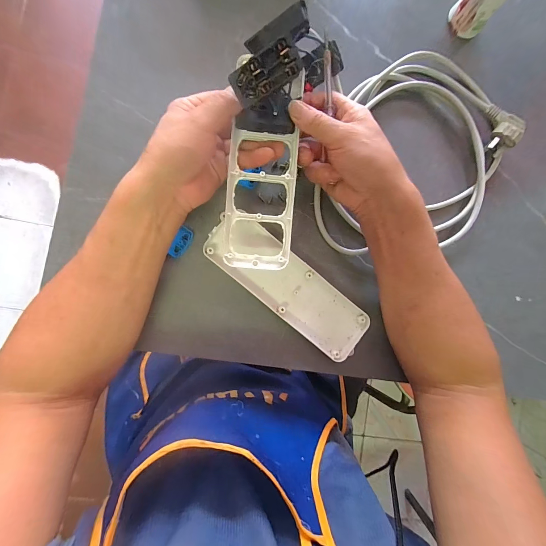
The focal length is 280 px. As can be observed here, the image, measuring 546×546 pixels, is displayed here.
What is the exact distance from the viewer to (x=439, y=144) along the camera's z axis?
36.6cm

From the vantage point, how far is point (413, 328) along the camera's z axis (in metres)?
0.278

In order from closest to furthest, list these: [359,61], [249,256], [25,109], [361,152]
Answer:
[361,152], [249,256], [359,61], [25,109]

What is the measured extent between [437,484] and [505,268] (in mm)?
288

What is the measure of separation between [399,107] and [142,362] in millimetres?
561

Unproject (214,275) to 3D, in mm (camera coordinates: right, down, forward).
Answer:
(-67, 3, 315)

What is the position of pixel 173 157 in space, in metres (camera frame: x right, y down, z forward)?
(-0.084, -0.097, 0.233)

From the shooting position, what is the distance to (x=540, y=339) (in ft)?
1.194

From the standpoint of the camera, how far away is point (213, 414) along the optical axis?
12.05 inches

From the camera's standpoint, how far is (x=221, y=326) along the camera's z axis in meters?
0.314

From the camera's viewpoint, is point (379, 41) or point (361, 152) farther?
point (379, 41)

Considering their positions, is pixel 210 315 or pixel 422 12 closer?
pixel 210 315

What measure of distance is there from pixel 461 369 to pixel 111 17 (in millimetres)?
522

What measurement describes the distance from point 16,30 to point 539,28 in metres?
1.511

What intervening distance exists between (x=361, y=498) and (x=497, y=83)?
0.544 m

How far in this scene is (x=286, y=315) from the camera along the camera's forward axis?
0.324 meters

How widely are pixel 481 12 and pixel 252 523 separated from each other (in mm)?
595

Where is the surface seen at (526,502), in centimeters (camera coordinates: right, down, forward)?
(17.8, 16.0, 19.4)

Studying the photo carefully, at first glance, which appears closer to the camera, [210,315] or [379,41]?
[210,315]

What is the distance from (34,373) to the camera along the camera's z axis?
0.724 ft

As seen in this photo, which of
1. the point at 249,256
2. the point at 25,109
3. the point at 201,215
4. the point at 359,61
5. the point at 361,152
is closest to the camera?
the point at 361,152

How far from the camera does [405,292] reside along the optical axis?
0.275 metres

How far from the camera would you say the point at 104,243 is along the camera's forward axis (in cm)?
23.4
